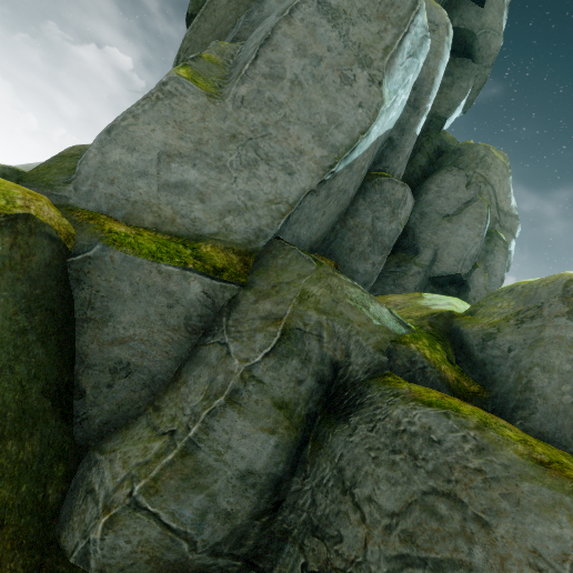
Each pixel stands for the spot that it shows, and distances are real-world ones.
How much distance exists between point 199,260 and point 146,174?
196 centimetres

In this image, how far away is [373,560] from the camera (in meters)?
3.62

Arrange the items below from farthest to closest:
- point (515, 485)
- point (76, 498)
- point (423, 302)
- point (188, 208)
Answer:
point (423, 302), point (188, 208), point (76, 498), point (515, 485)

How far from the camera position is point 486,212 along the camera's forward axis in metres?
11.3

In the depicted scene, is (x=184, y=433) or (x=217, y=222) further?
(x=217, y=222)

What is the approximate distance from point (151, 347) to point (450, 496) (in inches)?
165

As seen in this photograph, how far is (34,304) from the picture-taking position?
15.1 ft

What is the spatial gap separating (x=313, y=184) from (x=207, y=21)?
23.5 feet

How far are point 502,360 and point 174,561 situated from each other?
15.8ft

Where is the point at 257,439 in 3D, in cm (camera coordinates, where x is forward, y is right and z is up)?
(427, -35, -188)

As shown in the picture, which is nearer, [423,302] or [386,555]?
[386,555]

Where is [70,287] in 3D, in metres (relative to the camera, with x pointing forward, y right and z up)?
(5.01, -2.87, -0.03)

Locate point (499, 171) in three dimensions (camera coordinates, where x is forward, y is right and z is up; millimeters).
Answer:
(12065, 7401, 3956)

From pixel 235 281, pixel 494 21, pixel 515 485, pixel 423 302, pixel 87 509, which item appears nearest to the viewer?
pixel 515 485

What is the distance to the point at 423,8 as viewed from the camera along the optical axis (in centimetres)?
821

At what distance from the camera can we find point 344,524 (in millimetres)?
4011

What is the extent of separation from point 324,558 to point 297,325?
2809mm

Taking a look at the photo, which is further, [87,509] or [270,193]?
[270,193]

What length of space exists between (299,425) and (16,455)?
10.6ft

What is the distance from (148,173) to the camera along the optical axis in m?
6.37

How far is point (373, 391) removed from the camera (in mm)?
4564

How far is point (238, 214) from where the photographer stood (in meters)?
6.59

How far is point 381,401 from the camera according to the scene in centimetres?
435
